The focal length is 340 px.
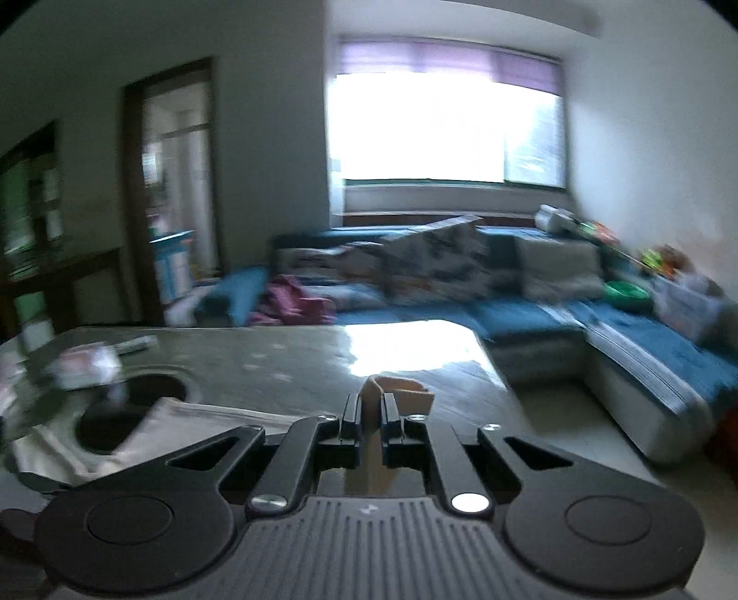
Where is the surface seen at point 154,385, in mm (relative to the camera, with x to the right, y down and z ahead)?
(-403, 121, 540)

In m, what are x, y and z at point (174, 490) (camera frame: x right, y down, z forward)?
(-0.041, 0.035, 0.056)

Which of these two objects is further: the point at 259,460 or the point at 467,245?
the point at 467,245

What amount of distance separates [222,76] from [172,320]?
7.196ft

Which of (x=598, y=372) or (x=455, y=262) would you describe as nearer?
(x=598, y=372)

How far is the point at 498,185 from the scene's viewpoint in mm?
2703

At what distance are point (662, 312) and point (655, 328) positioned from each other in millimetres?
166

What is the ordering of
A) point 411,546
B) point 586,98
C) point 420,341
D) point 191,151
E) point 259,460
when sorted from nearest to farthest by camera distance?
point 411,546 < point 259,460 < point 420,341 < point 586,98 < point 191,151

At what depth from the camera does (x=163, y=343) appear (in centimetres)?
71.2

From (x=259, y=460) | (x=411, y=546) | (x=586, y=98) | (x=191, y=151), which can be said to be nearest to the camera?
(x=411, y=546)

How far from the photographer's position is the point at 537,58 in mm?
2239

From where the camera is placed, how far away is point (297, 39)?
1.683 meters

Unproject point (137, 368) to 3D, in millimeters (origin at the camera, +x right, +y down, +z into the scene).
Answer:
(-490, 100, 597)

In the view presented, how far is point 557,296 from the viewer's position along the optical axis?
185.9 cm

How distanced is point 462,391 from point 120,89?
3.171 meters

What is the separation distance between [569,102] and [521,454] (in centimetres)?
356.8

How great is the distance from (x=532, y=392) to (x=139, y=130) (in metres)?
3.240

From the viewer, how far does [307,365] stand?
1.986ft

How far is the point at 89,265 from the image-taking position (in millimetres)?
2023

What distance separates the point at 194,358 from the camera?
64.0 cm

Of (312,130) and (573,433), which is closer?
(573,433)

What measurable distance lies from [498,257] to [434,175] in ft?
3.750

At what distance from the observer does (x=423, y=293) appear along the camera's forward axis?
1.940 m
